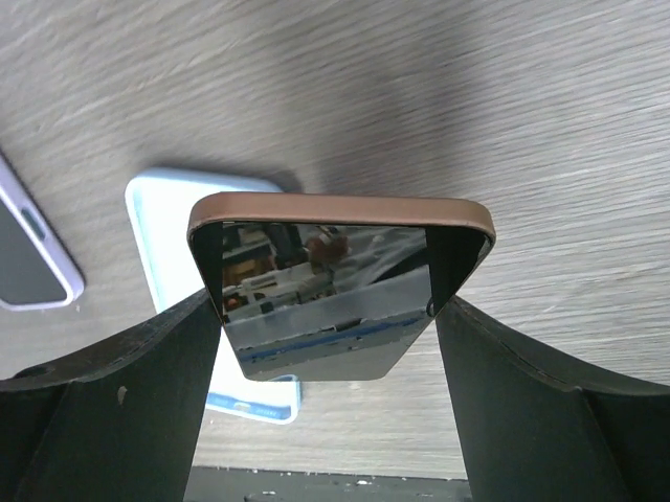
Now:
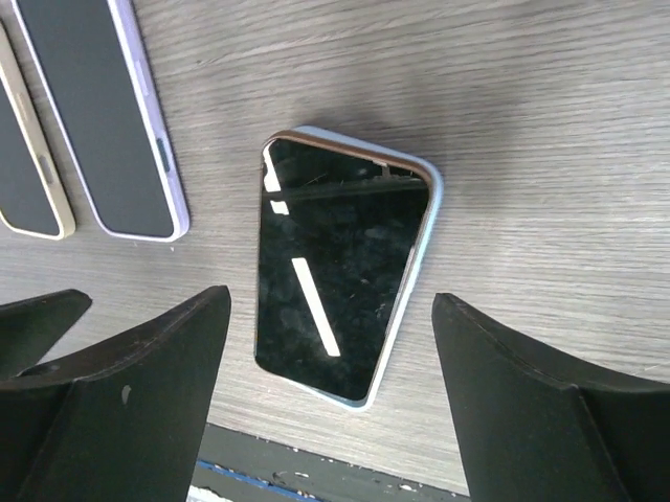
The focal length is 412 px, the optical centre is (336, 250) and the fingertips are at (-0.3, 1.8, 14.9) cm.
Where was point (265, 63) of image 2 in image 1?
[96, 119]
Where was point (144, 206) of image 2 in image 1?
[30, 276]
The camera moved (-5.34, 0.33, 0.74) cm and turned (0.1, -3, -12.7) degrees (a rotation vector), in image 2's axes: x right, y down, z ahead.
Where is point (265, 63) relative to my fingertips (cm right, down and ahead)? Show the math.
Match in image 1: (96, 119)
Lens distortion: small
Without the rotation = (96, 119) rotated by (-0.1, 3, 12.7) degrees = (157, 77)
Parallax in x = 157 − 265 = -108 px
Pixels from centre = 157 − 336 = -179 px
Depth = (focal length × move right − pixels from centre × move ahead) / parallax = (412 × (-5.34) − (-179) × 0.74) / (-108) = (-2200.08 − (-132.46)) / (-108) = -2067.62 / (-108) = 19.1 cm
Right of the camera = (x − centre x) × depth / focal length = (265 − 336) × 19.1 / 412 = -3.3 cm
Down from the camera = (y − centre y) × depth / focal length = (63 − 250) × 19.1 / 412 = -8.7 cm
From the fingertips = (right, down, depth) − fingertips = (-3.3, -8.7, 19.1) − (-0.3, 1.8, 14.9) = (-3.0, -10.5, 4.2) cm
Between the fingers? no
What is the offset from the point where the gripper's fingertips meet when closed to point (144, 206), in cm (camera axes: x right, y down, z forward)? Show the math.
Match in image 1: (30, 276)
Lens distortion: small
Without the rotation = (30, 276) rotated by (-0.1, 3, 12.7) degrees = (64, 213)
Parallax in x = 64 − 144 = -80 px
Pixels from centre = 64 − 336 = -272 px
Depth = (focal length × move right − pixels from centre × move ahead) / parallax = (412 × (-5.34) − (-272) × 0.74) / (-80) = (-2200.08 − (-201.28)) / (-80) = -1998.8 / (-80) = 25.0 cm
Right of the camera = (x − centre x) × depth / focal length = (144 − 336) × 25.0 / 412 = -11.7 cm
Down from the camera = (y − centre y) × depth / focal length = (206 − 250) × 25.0 / 412 = -2.7 cm
From the fingertips = (right, down, depth) − fingertips = (-11.7, -2.7, 25.0) − (-0.3, 1.8, 14.9) = (-11.4, -4.5, 10.1) cm
Between the fingers? no
